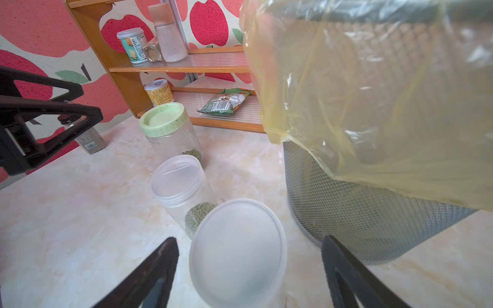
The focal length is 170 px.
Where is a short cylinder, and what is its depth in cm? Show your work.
Location: (184, 184)
Edges: (166, 209), (205, 177)
Apparent size = sqrt((205 - 166)**2 + (209 - 177)**2) = 50 px
Actual size ~ 5.6 cm
Distance = focal length * actual size / apparent size = 170 * 5.6 / 50 = 19.0 cm
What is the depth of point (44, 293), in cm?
25.3
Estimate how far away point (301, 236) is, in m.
0.26
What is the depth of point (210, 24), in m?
0.63
